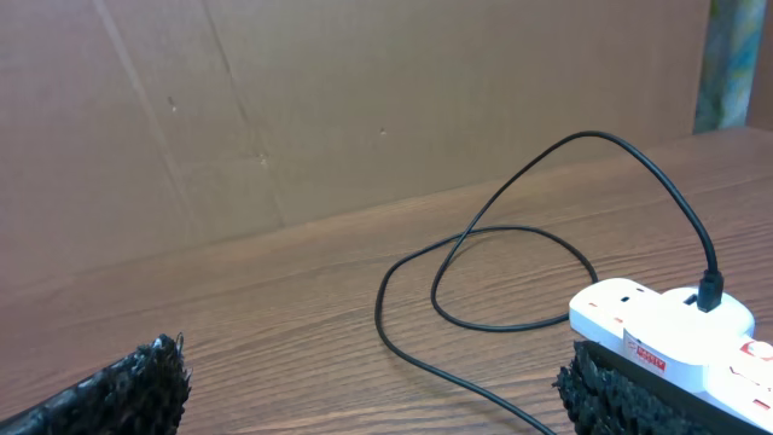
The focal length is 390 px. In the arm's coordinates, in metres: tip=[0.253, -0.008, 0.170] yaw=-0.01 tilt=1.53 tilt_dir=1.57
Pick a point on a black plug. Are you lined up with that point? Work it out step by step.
Black plug: at (713, 283)
Going straight down, the gripper lands: below the image
Error right in the image ≈ 0.179 m
Error up in the image ≈ 0.123 m
Image right, in the arm's axes = (cos(yaw), sin(yaw)) = (cos(-0.01), sin(-0.01)) = (1.000, -0.010)
Image up, in the arm's axes = (-sin(yaw), cos(yaw)) = (0.010, 1.000)
Move = error right · image right + error up · image up = 0.179 · (1.000, -0.010) + 0.123 · (0.010, 1.000) = (0.180, 0.121) m
New position = tip + move = (0.253, -0.008) + (0.180, 0.121) = (0.433, 0.113) m
Length of the move = √(0.180² + 0.121²) = 0.217 m
Lined up (within 0.02 m)? 0.217 ≥ 0.02, so no
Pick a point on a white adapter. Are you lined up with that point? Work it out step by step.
White adapter: at (691, 344)
Going straight down, the gripper lands: below the image
Error right in the image ≈ 0.154 m
Error up in the image ≈ 0.100 m
Image right, in the arm's axes = (cos(yaw), sin(yaw)) = (cos(-0.01), sin(-0.01)) = (1.000, -0.010)
Image up, in the arm's axes = (-sin(yaw), cos(yaw)) = (0.010, 1.000)
Move = error right · image right + error up · image up = 0.154 · (1.000, -0.010) + 0.100 · (0.010, 1.000) = (0.155, 0.098) m
New position = tip + move = (0.253, -0.008) + (0.155, 0.098) = (0.408, 0.090) m
Length of the move = √(0.155² + 0.098²) = 0.183 m
Lined up (within 0.02 m)? 0.183 ≥ 0.02, so no
